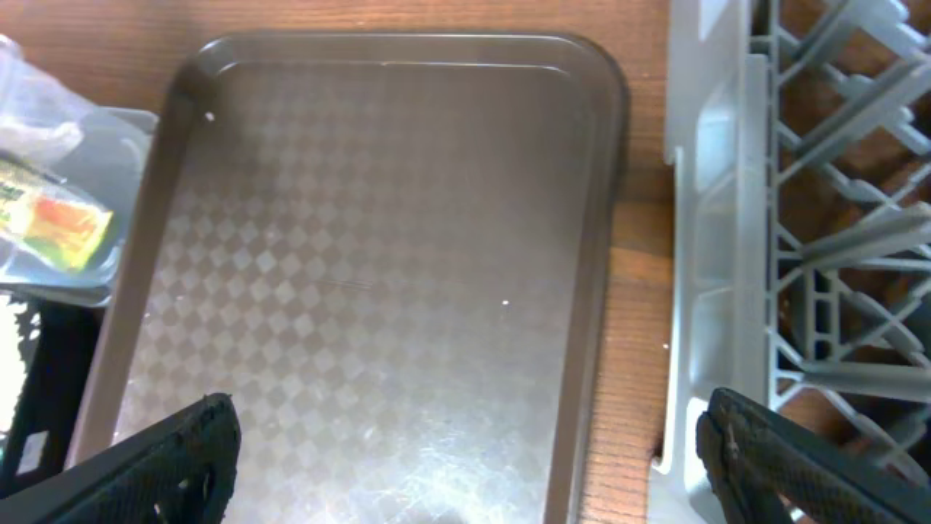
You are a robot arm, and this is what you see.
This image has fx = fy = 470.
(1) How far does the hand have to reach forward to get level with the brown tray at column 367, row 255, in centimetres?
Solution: Something like 18.8 centimetres.
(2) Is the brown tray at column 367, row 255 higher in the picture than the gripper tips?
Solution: Yes.
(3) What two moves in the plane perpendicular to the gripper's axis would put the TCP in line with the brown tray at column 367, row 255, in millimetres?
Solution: You'd move 58 millimetres left and 45 millimetres down.
